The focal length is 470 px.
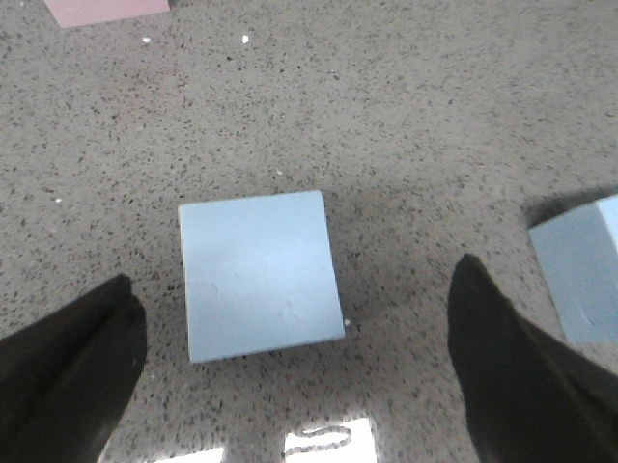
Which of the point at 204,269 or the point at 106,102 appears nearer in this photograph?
the point at 204,269

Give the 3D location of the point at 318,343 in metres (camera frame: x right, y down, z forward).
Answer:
(0.004, 0.068, 0.239)

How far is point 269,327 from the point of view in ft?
0.597

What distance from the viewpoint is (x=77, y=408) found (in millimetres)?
76

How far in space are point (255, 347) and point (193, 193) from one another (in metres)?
0.106

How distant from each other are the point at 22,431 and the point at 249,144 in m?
0.213

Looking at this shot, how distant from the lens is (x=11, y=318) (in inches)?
8.99

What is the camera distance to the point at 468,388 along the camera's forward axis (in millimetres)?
95

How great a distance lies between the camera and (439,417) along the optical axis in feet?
0.771

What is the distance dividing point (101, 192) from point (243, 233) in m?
0.103

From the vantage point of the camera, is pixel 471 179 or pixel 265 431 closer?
pixel 265 431

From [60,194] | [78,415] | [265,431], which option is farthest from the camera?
[60,194]

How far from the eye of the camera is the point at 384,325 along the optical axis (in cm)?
24.5

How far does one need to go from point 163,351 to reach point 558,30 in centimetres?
30.7

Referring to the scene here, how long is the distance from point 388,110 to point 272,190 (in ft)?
0.280

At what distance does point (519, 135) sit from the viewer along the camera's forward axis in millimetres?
284

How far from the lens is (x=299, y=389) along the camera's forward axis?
0.763 feet

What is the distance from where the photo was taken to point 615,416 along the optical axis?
0.207 feet

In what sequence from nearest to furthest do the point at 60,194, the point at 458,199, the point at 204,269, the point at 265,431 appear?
the point at 204,269
the point at 265,431
the point at 60,194
the point at 458,199

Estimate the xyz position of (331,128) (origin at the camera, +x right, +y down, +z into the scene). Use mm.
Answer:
(13, -47, 274)

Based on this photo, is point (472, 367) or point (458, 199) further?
point (458, 199)

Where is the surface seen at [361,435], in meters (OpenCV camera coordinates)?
(0.025, 0.108, 0.229)

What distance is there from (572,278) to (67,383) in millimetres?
235
